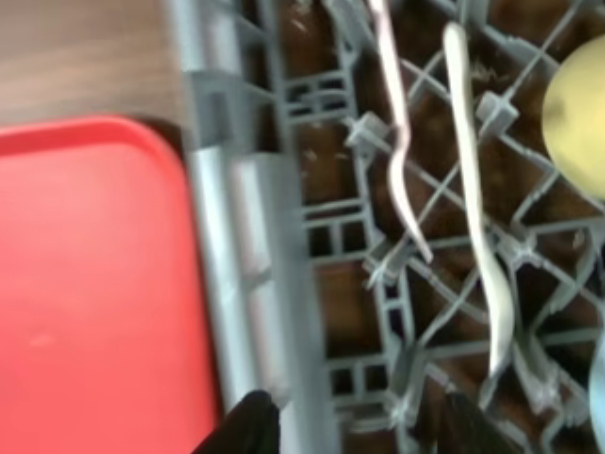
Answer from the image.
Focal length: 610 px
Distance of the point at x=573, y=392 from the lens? From the viewpoint of this photo, the point at x=573, y=392 is 11 inches away.
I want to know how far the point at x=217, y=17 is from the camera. From the lens, the point at x=217, y=17 is about 10 inches away.
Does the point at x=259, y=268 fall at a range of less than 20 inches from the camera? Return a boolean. True
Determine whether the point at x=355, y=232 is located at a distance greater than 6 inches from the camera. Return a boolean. True
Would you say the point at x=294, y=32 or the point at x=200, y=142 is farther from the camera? From the camera's viewpoint, the farther of the point at x=294, y=32 and the point at x=200, y=142 is the point at x=294, y=32.
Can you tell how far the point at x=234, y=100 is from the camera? Looking through the camera, the point at x=234, y=100 is about 10 inches away.
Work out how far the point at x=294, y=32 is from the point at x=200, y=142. The point at x=294, y=32 and the point at x=200, y=142 sit about 5 inches from each other.
